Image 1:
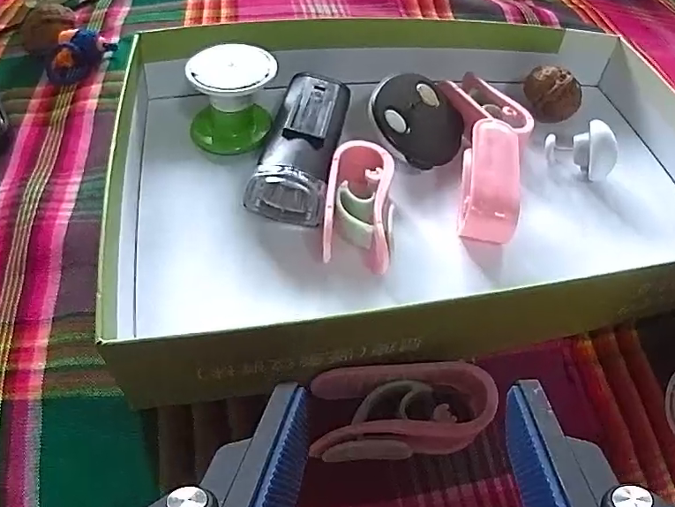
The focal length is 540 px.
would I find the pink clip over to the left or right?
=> Right.
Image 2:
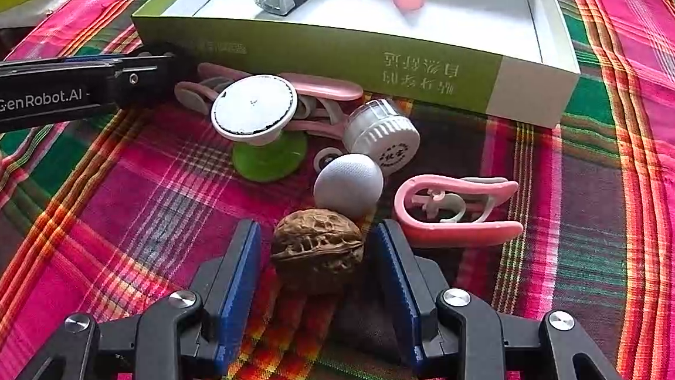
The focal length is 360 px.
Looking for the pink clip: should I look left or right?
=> Right.
